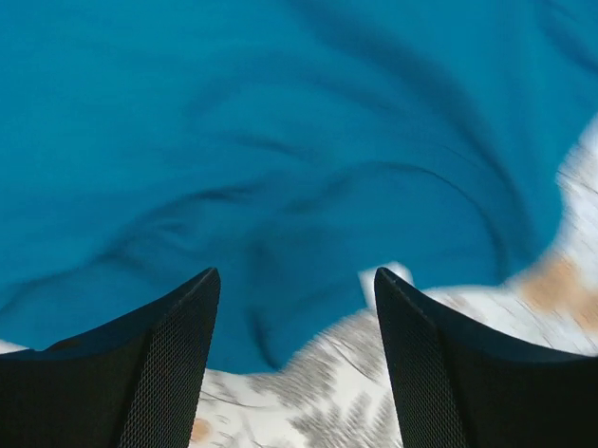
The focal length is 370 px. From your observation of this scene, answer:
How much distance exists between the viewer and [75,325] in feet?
0.724

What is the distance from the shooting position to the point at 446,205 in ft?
0.741

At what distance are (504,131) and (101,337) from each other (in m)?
0.230

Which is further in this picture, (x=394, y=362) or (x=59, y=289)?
(x=59, y=289)

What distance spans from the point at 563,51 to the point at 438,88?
79 mm

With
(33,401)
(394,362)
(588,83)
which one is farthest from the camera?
(588,83)

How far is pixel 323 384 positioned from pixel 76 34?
9.80 inches

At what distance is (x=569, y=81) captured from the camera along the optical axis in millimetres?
220

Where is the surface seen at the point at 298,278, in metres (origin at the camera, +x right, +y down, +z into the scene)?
(0.000, 0.033, 0.227)

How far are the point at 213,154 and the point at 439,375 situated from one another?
16.9cm

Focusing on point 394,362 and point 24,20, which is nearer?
point 394,362

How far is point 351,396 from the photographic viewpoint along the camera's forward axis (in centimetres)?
24.3

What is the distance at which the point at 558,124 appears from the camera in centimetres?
22.3

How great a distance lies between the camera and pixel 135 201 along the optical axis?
0.696 feet

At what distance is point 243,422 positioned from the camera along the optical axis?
241mm

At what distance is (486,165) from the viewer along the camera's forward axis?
22.2 centimetres

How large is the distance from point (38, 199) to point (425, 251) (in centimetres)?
22.8

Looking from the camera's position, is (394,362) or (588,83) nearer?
(394,362)

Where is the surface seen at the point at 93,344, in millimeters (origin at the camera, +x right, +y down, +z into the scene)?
(-41, 24, 74)

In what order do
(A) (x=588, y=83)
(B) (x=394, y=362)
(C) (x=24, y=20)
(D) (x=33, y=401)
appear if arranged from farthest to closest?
(A) (x=588, y=83)
(C) (x=24, y=20)
(B) (x=394, y=362)
(D) (x=33, y=401)

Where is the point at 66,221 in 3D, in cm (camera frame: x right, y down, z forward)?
(-13.2, -0.1, 21.1)

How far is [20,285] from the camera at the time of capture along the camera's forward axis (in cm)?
20.8

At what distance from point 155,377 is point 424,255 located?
0.605 feet
